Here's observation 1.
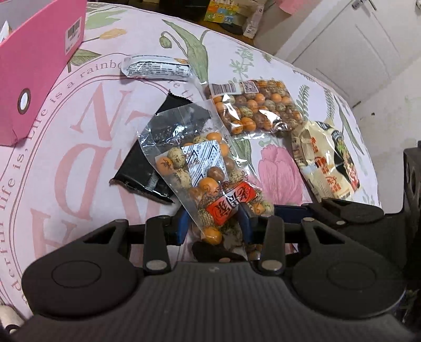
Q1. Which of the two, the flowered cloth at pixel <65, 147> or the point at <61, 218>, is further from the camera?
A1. flowered cloth at pixel <65, 147>

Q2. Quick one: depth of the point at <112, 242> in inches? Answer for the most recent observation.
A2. 3

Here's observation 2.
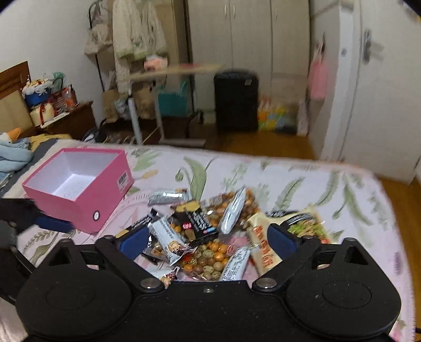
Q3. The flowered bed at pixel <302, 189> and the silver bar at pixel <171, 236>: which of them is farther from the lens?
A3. flowered bed

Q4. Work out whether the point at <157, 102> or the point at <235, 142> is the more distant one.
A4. point at <235, 142>

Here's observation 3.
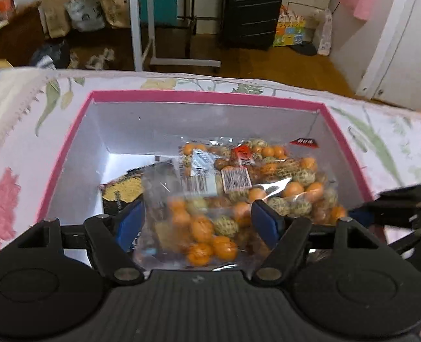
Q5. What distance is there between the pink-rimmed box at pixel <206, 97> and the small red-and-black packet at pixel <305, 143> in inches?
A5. 6

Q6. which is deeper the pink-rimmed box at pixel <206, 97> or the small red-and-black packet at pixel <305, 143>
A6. small red-and-black packet

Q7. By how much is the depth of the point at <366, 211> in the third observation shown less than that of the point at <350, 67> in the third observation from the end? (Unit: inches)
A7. 36

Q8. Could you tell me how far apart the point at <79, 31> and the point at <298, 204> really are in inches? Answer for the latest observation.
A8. 63

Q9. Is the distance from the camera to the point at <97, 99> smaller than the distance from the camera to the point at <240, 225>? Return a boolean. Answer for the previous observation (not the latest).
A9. false

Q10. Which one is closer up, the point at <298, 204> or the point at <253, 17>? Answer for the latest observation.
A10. point at <298, 204>

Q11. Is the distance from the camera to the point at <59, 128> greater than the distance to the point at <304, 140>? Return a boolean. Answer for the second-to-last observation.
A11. false

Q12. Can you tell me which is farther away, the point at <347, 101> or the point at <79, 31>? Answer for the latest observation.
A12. point at <79, 31>

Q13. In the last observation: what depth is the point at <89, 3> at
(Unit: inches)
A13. 39

